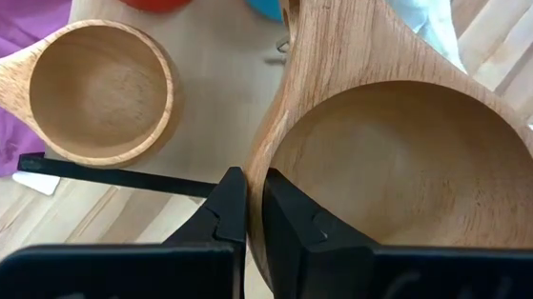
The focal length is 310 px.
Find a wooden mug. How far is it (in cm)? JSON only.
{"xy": [87, 85], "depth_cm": 22.6}
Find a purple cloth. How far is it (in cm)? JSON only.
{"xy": [10, 8], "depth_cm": 36.4}
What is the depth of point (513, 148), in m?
0.096
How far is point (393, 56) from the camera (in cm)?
9.4
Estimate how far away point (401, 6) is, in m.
0.390
